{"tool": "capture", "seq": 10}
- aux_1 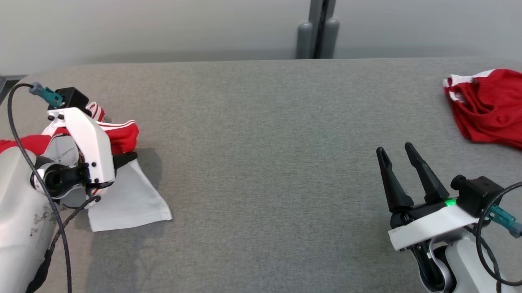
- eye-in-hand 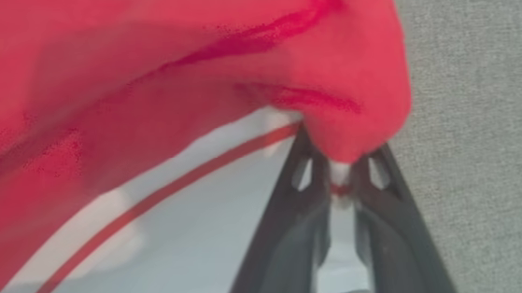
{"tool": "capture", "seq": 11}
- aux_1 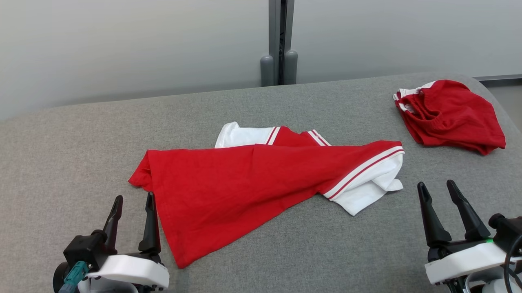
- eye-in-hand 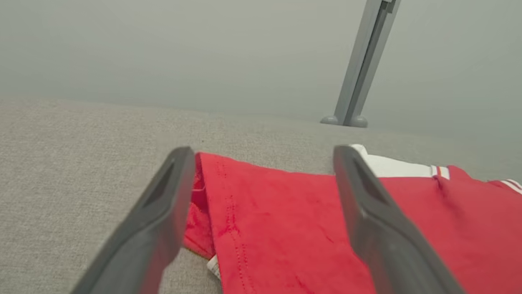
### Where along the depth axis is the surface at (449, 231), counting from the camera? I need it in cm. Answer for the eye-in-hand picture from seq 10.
21

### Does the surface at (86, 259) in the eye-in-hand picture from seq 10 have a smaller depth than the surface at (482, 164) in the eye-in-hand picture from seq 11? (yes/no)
yes

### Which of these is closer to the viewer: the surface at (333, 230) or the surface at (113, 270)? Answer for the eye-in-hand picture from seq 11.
surface at (113, 270)

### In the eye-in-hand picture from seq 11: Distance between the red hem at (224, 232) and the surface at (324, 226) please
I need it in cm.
7

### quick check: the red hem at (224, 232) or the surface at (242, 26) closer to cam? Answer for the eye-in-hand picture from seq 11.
red hem at (224, 232)

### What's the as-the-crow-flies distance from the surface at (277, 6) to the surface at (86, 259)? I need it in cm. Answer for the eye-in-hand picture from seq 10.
11

